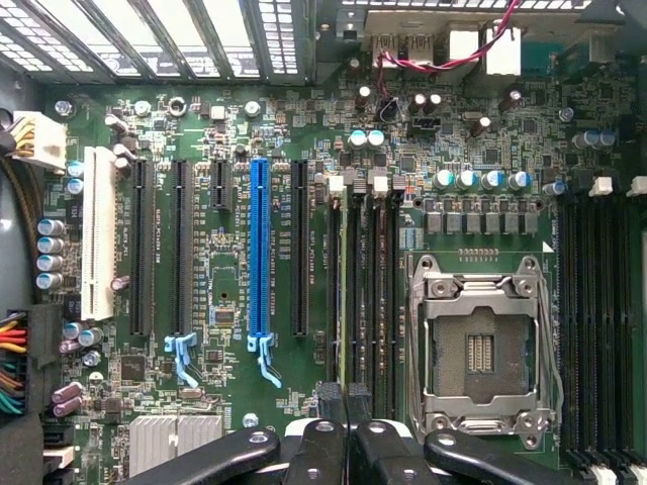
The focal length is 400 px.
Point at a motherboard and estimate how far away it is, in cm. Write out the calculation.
Location: (266, 245)
Endpoints: (38, 283), (629, 261)
Span in the image = sqrt((629 - 38)^2 + (283 - 261)^2) = 591 px
Actual span: about 30.9 cm
Depth = focal length * actual span / span in the image = 400 * 30.9 / 591 = 20.9 cm
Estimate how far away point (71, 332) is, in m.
0.20
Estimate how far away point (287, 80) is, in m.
0.21
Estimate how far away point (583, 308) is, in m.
0.21
